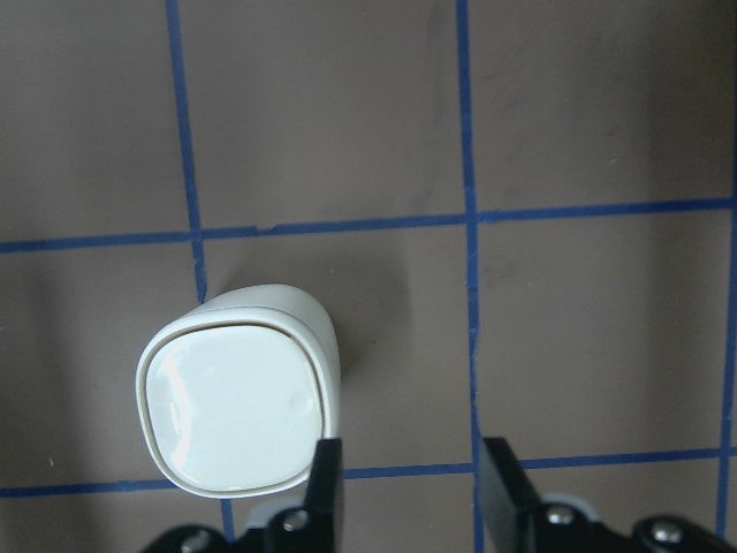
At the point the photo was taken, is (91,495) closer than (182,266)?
No

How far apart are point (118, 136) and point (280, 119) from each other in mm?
139

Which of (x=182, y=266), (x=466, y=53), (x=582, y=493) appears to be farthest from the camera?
(x=582, y=493)

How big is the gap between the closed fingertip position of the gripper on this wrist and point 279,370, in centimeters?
20.0

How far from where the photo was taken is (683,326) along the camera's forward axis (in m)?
0.48

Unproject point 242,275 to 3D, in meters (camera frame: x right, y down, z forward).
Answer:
(-0.118, 0.003, 0.474)

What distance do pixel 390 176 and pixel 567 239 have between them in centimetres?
16.4

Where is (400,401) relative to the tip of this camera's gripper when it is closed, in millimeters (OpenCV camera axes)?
(12, 59, 334)

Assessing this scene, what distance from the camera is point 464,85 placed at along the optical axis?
447mm

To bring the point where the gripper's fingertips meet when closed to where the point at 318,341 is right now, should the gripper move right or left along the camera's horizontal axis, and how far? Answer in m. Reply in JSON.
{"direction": "left", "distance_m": 0.049}

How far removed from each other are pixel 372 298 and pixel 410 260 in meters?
0.05

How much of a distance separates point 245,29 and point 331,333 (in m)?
0.26

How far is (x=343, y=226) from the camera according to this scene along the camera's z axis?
466 millimetres

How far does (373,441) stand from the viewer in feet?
1.64

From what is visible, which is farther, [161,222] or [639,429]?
[639,429]

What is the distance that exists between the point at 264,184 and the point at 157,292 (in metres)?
0.14

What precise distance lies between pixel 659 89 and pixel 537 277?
0.614ft

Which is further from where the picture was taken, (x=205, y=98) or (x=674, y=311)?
(x=674, y=311)

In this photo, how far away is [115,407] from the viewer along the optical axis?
1.623 feet

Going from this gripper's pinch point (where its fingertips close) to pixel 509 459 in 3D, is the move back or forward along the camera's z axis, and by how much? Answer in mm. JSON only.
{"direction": "back", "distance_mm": 19}

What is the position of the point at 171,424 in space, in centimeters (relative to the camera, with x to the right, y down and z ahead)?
(-13.5, 10.0, 35.2)

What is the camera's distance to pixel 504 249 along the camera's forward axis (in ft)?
1.54

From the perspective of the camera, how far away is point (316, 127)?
452mm

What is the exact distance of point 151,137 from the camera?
0.45 meters

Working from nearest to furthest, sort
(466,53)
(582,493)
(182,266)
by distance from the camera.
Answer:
(466,53) < (182,266) < (582,493)

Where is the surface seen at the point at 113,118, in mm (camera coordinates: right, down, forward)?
(-221, -131, 449)

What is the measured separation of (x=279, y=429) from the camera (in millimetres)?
353
